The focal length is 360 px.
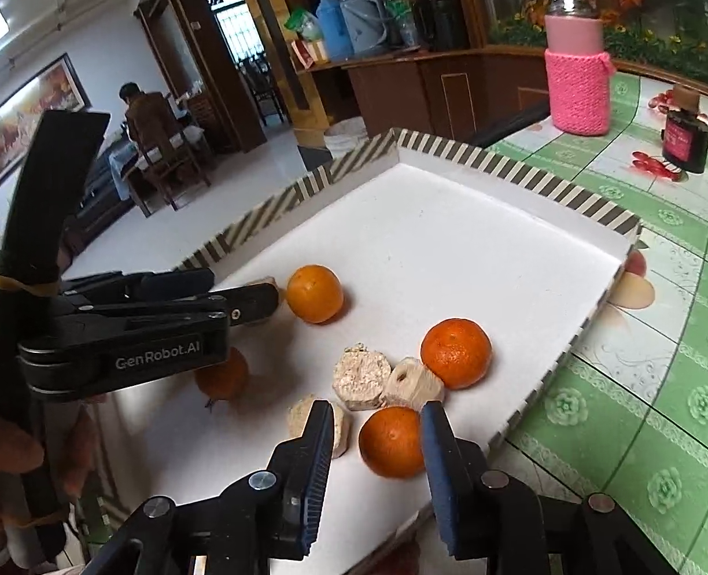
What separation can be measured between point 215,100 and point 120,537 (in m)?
3.758

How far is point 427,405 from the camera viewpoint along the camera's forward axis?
0.110 m

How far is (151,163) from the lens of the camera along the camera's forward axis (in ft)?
8.394

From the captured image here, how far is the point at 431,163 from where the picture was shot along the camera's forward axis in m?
0.288

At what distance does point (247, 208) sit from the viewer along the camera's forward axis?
2.277m

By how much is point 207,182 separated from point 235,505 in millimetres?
3325

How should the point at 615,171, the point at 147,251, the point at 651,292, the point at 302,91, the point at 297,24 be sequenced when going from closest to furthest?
the point at 651,292 → the point at 615,171 → the point at 297,24 → the point at 302,91 → the point at 147,251

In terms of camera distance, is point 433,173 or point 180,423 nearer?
point 180,423

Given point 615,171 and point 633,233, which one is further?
point 615,171

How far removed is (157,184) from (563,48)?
3.241m

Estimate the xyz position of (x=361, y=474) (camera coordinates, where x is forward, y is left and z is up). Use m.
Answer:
(0.142, -0.003, -0.082)

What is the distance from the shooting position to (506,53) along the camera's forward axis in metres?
0.977

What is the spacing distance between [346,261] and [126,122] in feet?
10.615

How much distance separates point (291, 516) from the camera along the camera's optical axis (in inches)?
2.49

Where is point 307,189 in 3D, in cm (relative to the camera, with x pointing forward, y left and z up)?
(27.5, 3.7, 7.8)

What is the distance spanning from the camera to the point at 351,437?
0.156 m

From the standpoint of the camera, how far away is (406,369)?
0.477 ft
